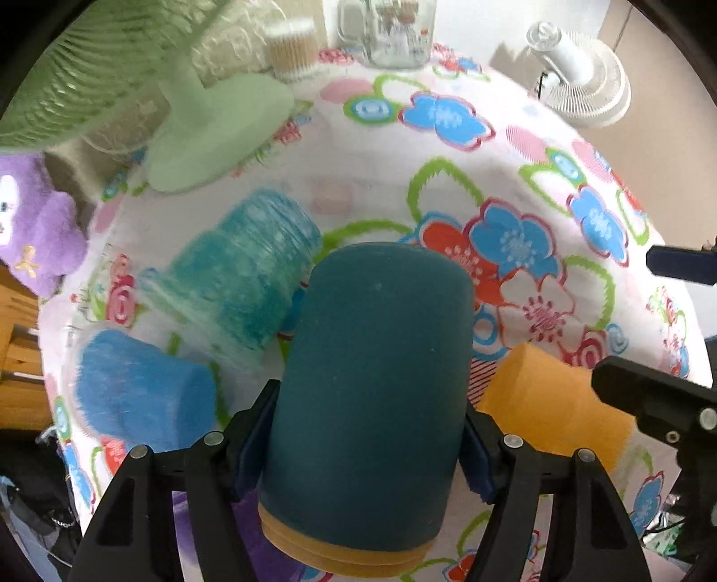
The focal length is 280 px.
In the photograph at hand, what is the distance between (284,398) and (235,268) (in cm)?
5.7

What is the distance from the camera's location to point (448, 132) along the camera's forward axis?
19.3 centimetres

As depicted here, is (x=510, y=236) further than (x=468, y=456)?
Yes

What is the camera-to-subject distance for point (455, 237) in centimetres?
16.7

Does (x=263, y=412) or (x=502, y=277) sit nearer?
(x=263, y=412)

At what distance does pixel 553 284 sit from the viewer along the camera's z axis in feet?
0.515

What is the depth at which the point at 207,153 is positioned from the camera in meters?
0.181

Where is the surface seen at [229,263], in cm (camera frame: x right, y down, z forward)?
(-5.4, -2.0, 10.3)

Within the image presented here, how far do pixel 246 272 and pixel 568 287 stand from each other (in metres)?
0.202

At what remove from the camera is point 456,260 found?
16.3 cm

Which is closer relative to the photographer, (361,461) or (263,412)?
(361,461)

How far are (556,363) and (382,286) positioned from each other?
93 mm

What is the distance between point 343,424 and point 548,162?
0.896ft

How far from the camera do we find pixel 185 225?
0.181 meters

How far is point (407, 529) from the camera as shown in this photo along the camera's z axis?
0.061m

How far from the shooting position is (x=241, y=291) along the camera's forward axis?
0.104m

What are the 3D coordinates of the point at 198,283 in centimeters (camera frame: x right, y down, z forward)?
(-6.4, -1.1, 9.5)
